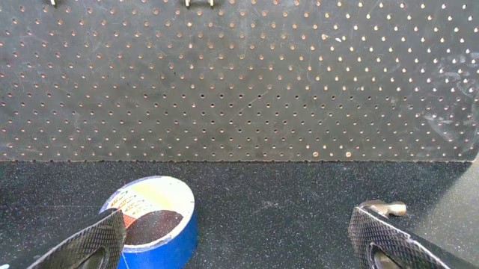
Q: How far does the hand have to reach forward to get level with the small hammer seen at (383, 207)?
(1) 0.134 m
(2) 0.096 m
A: 1
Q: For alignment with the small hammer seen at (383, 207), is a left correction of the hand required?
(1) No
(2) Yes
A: 1
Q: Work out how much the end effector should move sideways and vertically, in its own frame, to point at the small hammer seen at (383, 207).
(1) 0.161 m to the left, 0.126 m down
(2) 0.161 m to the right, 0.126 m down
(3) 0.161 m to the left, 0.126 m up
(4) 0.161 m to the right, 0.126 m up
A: 2
